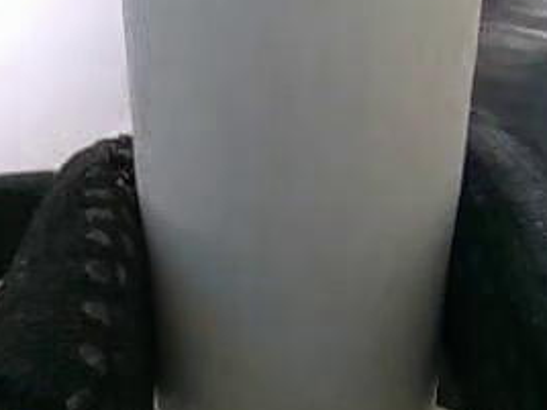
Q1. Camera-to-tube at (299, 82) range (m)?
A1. 0.065 m.

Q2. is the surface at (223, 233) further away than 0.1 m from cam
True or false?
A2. False.

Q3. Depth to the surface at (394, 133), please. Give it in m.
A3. 0.068 m.

